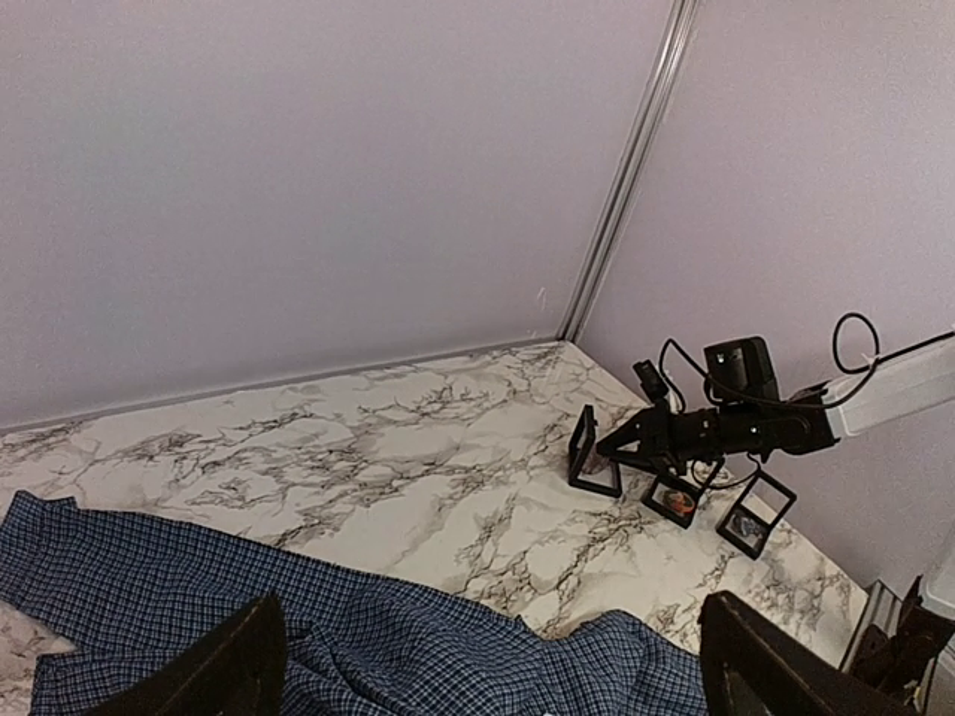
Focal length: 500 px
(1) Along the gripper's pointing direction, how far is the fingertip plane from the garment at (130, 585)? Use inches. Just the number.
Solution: 6.0
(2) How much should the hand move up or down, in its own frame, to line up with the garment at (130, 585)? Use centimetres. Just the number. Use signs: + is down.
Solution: 21.2
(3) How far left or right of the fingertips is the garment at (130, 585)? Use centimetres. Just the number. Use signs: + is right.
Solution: -30.0
